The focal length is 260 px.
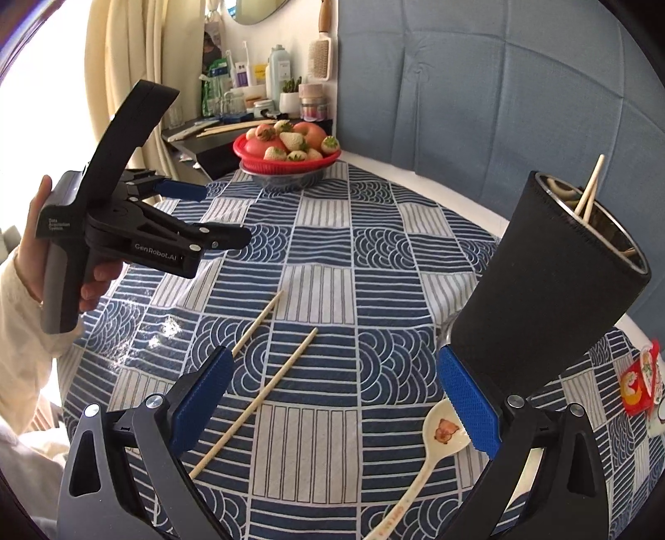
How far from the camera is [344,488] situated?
0.12 m

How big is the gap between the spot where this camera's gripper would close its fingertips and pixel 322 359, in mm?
75

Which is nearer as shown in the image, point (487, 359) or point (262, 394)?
point (487, 359)

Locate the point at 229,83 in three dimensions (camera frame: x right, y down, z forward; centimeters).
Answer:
(-36.2, -68.5, 66.0)

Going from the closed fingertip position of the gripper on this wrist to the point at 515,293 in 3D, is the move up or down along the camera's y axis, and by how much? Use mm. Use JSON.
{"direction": "up", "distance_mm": 27}

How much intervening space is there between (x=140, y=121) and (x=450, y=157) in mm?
459

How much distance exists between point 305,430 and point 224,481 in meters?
0.07

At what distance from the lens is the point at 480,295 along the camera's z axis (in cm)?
15.9

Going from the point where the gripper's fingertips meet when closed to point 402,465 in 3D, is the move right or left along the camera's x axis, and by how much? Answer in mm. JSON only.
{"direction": "right", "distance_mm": 48}

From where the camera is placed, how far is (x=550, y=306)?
0.10 metres

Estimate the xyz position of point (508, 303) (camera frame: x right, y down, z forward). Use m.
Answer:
(0.104, 0.015, 0.124)

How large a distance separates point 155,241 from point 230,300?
0.13m

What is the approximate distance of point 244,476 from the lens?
4.97 inches

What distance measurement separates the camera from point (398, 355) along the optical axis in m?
0.20

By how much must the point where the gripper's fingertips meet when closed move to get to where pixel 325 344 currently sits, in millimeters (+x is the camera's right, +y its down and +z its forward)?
(-6, 20, 78)

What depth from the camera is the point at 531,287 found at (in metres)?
0.11

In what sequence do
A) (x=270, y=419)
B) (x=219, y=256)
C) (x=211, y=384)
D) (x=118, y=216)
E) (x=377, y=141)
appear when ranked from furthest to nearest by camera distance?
(x=377, y=141), (x=219, y=256), (x=270, y=419), (x=118, y=216), (x=211, y=384)

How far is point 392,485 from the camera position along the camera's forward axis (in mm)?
125

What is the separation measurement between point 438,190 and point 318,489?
18.52 inches

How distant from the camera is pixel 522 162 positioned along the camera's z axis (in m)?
0.29

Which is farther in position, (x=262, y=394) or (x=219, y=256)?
(x=219, y=256)

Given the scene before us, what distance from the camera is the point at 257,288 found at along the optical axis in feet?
0.81

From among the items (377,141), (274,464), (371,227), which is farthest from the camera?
(377,141)

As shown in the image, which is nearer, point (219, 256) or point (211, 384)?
point (211, 384)

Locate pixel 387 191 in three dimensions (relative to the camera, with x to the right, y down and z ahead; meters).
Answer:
(0.093, -0.144, 0.408)

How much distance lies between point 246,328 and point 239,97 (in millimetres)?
749

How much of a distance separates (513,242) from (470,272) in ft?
0.53
